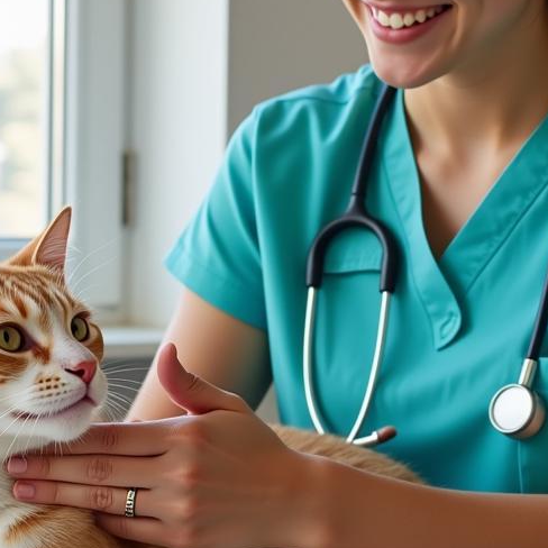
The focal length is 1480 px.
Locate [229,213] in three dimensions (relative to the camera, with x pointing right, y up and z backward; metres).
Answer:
(-0.04, 0.06, -1.39)

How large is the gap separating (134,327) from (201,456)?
53.2 inches

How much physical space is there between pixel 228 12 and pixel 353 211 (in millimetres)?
876

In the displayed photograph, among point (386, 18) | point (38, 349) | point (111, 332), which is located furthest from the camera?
point (111, 332)

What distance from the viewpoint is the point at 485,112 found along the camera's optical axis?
4.35ft

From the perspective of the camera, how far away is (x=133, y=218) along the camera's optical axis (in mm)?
2299

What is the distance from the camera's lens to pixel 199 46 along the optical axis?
2.17 metres

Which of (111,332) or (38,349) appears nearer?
(38,349)

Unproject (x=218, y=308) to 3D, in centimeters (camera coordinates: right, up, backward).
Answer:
(-5, -3, -138)

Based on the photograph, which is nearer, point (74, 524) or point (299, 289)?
point (74, 524)

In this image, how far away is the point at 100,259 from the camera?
7.46 feet

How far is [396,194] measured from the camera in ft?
4.38

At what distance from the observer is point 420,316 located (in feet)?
4.19

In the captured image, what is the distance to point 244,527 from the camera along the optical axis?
3.06ft

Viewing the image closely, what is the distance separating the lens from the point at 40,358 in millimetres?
880

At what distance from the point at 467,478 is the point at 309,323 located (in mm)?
189

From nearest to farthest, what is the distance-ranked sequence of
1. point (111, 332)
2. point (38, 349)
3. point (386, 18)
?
1. point (38, 349)
2. point (386, 18)
3. point (111, 332)

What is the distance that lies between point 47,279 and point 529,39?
0.55m

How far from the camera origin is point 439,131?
1.36m

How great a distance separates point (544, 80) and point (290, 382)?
357 mm

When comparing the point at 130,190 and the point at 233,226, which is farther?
the point at 130,190

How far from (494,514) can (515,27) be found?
1.53 ft

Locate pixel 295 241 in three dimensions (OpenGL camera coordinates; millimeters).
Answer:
(20, 29, -1352)
